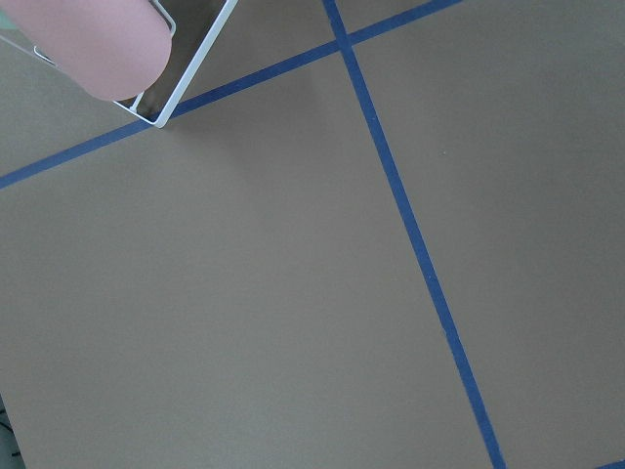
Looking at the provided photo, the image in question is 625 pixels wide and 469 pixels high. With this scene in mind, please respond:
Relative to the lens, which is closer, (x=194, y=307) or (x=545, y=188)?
(x=545, y=188)

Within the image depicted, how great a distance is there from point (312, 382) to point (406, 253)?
0.465 feet

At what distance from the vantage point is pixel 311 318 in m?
0.405

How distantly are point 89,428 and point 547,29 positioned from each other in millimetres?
543

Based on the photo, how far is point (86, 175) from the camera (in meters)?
0.424

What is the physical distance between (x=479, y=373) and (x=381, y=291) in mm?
109

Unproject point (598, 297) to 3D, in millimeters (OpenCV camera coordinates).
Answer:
(240, 51, 381)

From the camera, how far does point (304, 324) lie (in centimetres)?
40.6

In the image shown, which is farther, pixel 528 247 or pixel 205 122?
pixel 205 122

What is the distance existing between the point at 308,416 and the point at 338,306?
103 millimetres

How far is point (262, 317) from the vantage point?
1.344 feet

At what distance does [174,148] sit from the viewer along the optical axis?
16.37 inches

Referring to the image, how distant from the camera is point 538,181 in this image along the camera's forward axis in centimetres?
38.5

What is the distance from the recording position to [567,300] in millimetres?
383

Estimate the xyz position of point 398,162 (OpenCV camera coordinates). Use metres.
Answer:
(0.075, -0.065, 0.396)

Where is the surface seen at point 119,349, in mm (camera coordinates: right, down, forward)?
(-180, 104, 423)

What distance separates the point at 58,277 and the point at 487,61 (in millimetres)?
434

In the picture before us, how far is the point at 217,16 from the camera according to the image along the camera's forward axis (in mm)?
409

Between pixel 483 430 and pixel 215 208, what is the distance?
306mm

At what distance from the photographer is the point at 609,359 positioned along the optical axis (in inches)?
14.99
